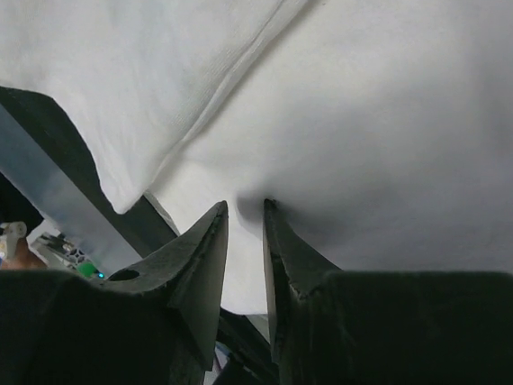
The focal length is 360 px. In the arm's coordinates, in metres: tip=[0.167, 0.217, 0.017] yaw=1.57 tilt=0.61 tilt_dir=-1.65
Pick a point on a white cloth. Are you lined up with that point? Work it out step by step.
White cloth: pixel (139, 40)
Going straight down, the gripper lands at: (252, 202)
Error right in the picture ≈ -0.061 m
Error up in the picture ≈ 0.053 m
Picture right, in the arm's axes = (cos(yaw), sin(yaw)) = (cos(1.57), sin(1.57)) = (0.001, 1.000)
Picture up, in the arm's axes = (-sin(yaw), cos(yaw)) = (-1.000, 0.001)
Move = error right · picture right + error up · picture up = -0.061 · (0.001, 1.000) + 0.053 · (-1.000, 0.001) = (-0.053, -0.061) m
New position = tip + move = (0.167, 0.217) + (-0.053, -0.061) = (0.114, 0.156) m
Distance to move = √((-0.053)² + (-0.061)²) = 0.081 m
Lined up (within 0.02 m)? 0.081 ≥ 0.02, so no
